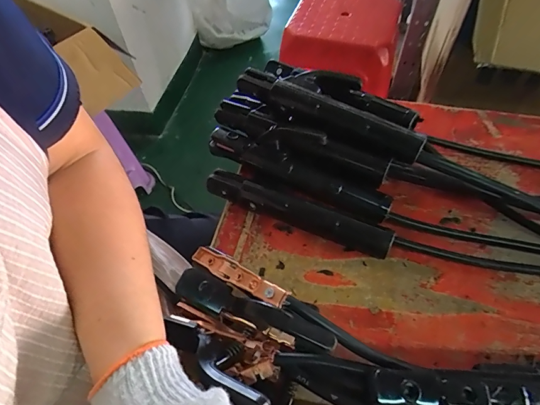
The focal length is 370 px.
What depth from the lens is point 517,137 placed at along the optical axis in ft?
1.438

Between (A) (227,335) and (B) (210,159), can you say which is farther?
(B) (210,159)

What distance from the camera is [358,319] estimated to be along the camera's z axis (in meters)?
0.318

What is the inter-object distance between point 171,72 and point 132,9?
0.362 metres

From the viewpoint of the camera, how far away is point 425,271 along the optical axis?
339 millimetres

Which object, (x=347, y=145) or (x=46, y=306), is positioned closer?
(x=46, y=306)

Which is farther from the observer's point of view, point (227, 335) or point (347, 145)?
point (347, 145)

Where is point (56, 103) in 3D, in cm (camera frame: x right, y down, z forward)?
(-15.0, -7.0, 25.8)

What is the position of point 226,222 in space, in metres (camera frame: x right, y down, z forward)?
(-0.045, 0.021, 0.384)

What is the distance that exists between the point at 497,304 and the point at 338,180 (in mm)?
176

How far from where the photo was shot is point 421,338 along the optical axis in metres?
0.305

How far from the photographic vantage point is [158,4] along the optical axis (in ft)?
4.540

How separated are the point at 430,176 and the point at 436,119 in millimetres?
132

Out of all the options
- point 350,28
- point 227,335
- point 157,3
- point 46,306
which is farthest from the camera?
point 157,3

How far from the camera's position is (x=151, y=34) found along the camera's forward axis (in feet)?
4.337

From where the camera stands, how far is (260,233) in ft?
1.225

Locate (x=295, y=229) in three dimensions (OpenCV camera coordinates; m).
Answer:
(0.025, 0.027, 0.370)

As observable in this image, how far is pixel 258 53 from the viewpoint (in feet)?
6.055

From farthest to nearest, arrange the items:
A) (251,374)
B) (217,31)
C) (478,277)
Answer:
(217,31) → (478,277) → (251,374)

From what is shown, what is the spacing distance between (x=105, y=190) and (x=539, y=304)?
378 mm

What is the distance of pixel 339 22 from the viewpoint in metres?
1.064

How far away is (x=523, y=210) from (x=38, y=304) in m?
0.411

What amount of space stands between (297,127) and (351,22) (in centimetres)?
81.2
